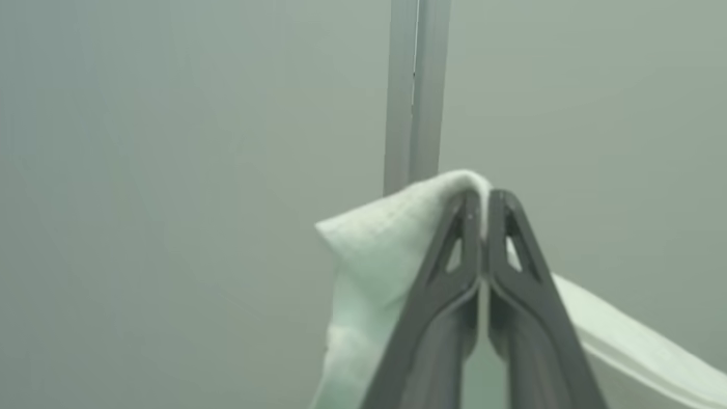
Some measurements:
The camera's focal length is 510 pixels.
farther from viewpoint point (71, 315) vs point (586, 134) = Point (586, 134).
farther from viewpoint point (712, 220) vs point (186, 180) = Point (712, 220).
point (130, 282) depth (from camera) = 61.2 centimeters.
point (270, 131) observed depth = 60.4 centimeters.
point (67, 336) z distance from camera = 61.2 centimeters.
